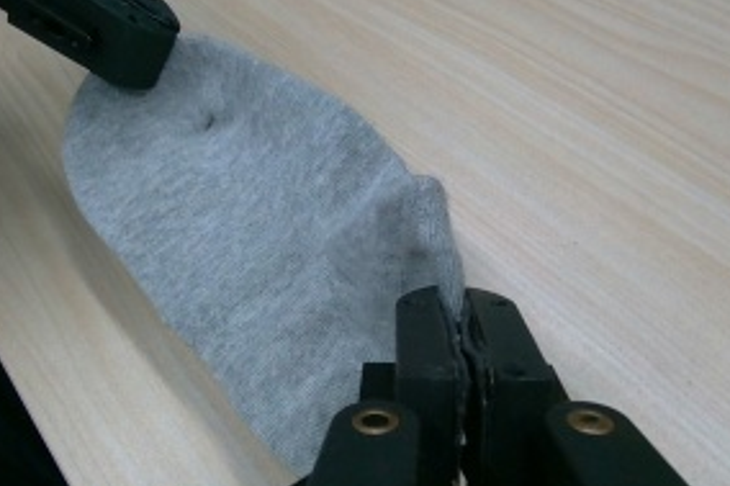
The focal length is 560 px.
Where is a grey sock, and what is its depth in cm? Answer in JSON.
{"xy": [273, 227], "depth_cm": 16.4}
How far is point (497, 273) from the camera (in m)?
0.181
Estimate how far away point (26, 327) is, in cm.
18.4
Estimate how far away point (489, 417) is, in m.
0.073
